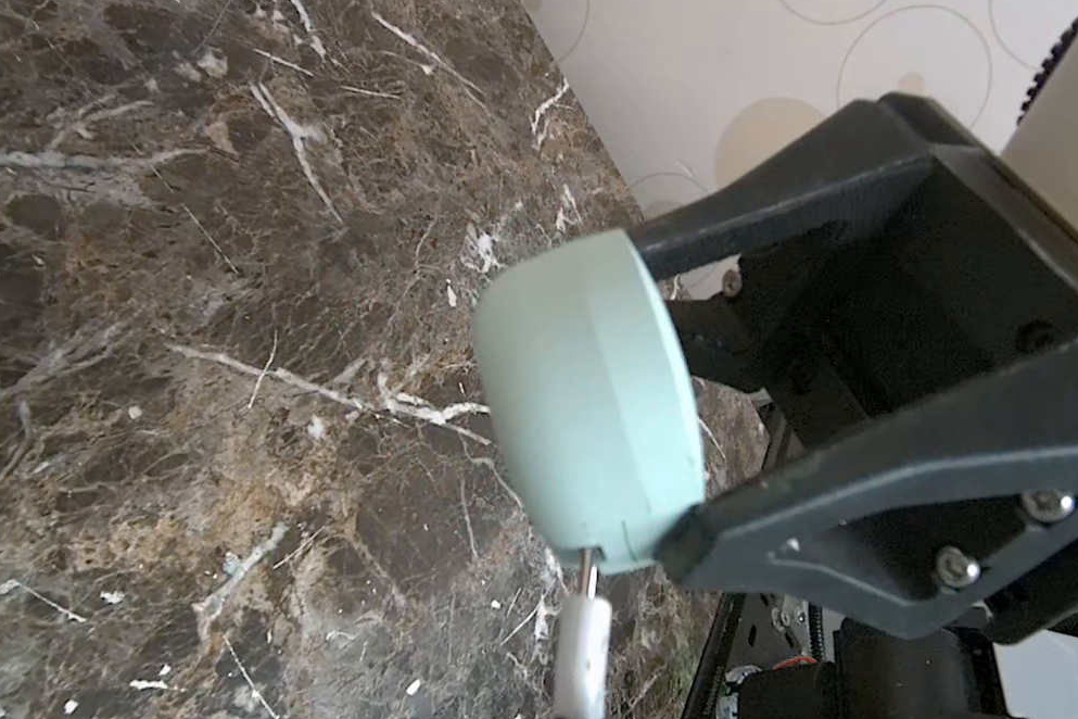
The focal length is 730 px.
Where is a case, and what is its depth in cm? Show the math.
Pixel: (590, 404)
Opposite edges: (545, 252), (642, 566)
Apparent size = √((642 − 545)² + (566 − 252)²) = 329 px
Actual size ≈ 4.5 cm
Distance from the camera = focal length × actual size / apparent size = 730 × 4.5 / 329 = 10.0 cm
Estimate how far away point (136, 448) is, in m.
0.245
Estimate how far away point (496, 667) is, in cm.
32.5
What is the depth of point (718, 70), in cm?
59.7
